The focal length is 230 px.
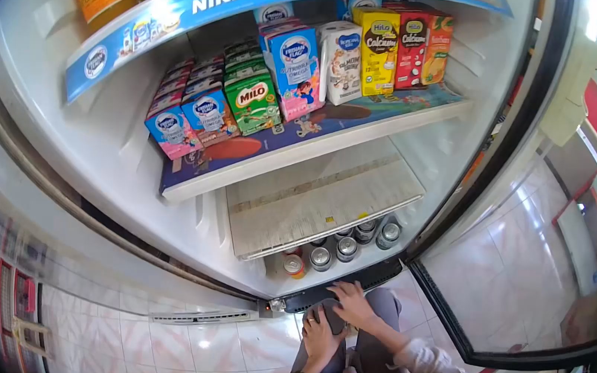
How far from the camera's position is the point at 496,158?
10.18 inches

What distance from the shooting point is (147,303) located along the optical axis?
3.819 feet

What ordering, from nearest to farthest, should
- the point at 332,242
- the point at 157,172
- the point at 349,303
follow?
1. the point at 157,172
2. the point at 349,303
3. the point at 332,242

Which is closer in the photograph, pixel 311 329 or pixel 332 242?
pixel 311 329

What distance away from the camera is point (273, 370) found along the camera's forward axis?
0.841 m

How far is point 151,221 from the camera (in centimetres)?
23.6

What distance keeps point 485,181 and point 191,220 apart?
1.607 ft

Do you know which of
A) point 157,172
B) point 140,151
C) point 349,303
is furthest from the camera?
point 349,303

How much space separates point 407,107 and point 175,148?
0.313 m

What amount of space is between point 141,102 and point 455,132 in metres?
0.502

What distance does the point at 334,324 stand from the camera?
49.5 centimetres

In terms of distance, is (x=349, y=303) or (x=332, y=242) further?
(x=332, y=242)

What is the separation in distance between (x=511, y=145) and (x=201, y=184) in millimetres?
437

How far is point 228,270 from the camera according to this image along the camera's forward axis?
16.91 inches

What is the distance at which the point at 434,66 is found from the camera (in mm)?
271

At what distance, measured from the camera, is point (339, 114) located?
0.276 meters

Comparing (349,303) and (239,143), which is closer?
(239,143)

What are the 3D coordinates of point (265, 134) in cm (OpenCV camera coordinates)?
(-4.0, -6.4, 27.4)

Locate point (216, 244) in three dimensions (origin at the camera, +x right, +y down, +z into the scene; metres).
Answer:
(-0.152, 0.109, 0.399)

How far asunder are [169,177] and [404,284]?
1.135 m

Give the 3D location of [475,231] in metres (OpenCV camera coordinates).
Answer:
(1.010, 0.272, 1.001)

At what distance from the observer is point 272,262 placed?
30.85 inches

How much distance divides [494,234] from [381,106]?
140.4 cm
